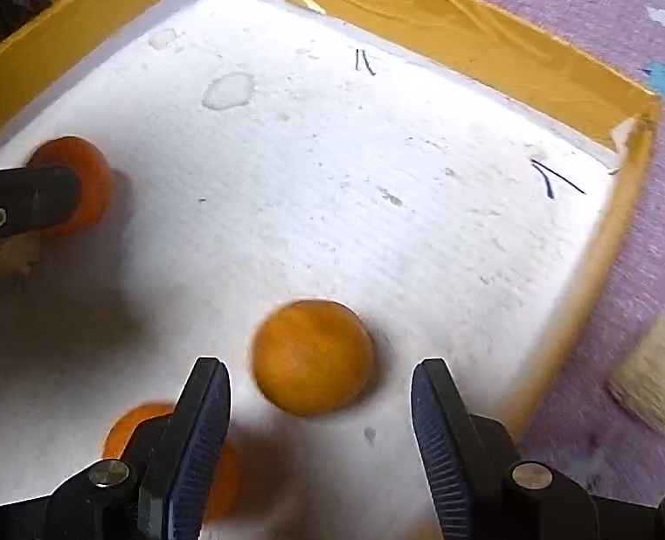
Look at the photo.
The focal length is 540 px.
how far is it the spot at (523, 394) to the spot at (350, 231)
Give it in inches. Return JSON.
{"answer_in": 3.3}
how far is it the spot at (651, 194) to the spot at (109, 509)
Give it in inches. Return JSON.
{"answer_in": 7.9}
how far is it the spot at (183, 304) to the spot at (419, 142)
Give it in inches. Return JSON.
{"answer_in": 4.0}
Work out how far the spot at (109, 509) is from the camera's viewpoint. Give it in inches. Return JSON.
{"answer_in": 2.8}
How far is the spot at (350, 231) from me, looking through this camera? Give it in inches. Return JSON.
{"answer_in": 7.0}
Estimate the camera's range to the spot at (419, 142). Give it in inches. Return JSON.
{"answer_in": 7.6}
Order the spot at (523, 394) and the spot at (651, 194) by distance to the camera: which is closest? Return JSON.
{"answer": "spot at (523, 394)"}
